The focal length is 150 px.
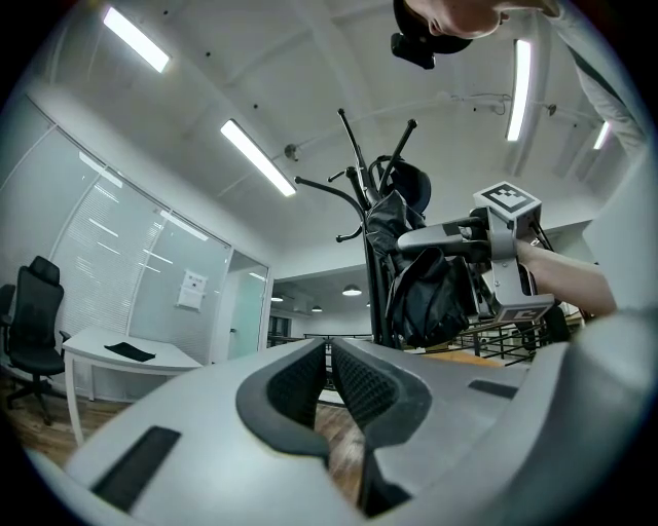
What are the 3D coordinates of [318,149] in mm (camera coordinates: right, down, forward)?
(-197, -1959, 2347)

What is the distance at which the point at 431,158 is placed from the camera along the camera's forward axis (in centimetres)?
230.0

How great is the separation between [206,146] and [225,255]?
6.232 feet

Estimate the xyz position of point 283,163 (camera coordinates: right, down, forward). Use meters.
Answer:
(-0.854, -1.817, 2.526)

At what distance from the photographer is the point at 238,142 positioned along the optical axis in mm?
1377

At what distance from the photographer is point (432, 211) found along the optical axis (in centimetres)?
256.3

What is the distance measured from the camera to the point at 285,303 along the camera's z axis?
5.649 m

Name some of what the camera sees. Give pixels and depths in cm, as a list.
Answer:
- umbrella (426, 292): 13.5 cm

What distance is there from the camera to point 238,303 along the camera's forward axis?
297.9cm

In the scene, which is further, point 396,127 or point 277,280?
point 277,280

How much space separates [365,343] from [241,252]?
322.5 centimetres

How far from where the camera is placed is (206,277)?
209.2cm

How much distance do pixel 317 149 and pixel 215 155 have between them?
1.738 metres

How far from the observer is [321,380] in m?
0.095

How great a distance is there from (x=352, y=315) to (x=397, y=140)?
4935 mm

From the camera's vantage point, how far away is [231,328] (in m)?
2.799

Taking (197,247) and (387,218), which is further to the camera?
(197,247)

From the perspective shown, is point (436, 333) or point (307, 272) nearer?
point (436, 333)
